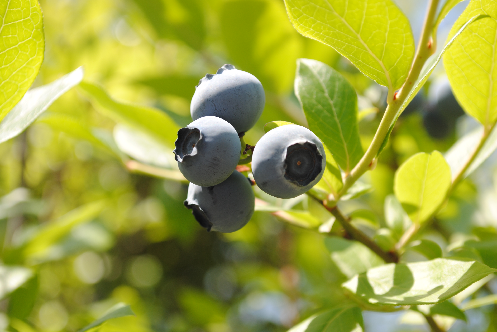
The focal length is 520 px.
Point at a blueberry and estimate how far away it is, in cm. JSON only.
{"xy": [229, 98], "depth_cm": 11.0}
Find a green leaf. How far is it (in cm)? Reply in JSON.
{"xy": [425, 77], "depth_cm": 9.6}
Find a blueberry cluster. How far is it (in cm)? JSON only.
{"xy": [223, 149], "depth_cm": 10.2}
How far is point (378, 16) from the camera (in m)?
0.101
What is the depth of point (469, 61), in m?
0.118
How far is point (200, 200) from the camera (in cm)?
11.4
